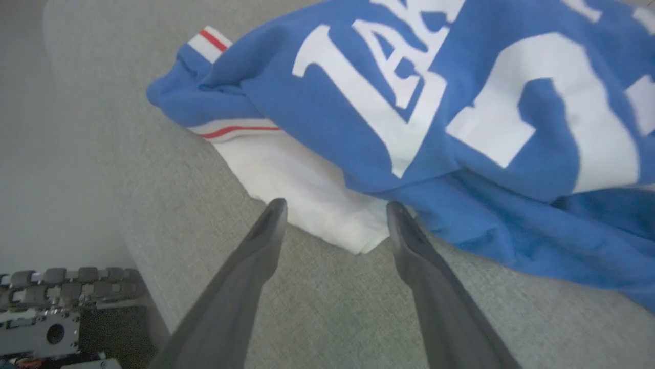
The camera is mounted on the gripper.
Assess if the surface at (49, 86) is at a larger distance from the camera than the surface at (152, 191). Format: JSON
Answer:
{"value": true}
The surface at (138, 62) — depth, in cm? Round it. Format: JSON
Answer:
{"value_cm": 18}
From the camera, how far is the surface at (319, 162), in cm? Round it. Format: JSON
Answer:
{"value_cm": 14}
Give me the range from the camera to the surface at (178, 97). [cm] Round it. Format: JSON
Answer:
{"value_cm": 14}
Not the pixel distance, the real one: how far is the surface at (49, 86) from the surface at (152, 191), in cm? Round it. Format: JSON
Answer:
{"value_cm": 15}
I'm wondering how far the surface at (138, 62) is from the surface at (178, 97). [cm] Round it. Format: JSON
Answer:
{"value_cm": 8}
